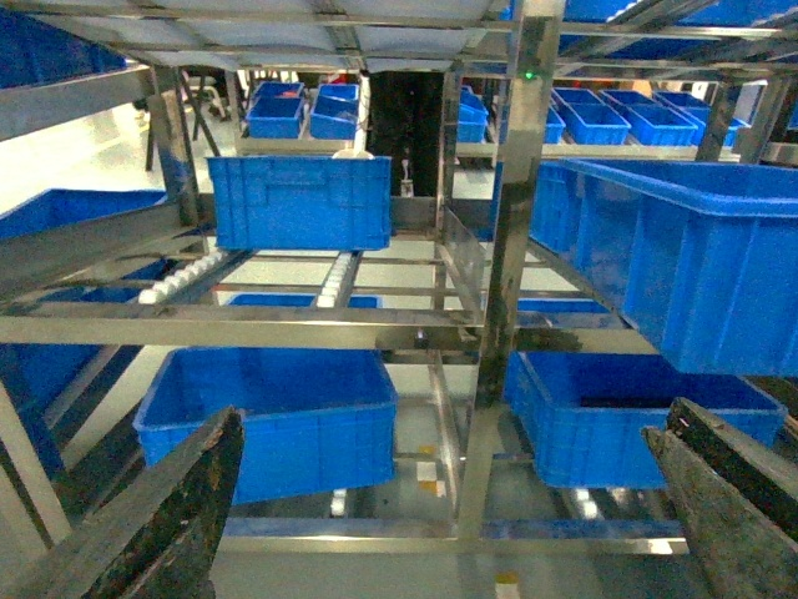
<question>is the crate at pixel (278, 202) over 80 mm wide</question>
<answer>Yes</answer>
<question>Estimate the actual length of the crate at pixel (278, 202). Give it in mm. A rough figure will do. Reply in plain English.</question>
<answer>Roughly 296 mm.</answer>
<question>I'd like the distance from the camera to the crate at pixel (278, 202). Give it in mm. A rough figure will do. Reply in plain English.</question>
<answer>Its depth is about 861 mm.</answer>
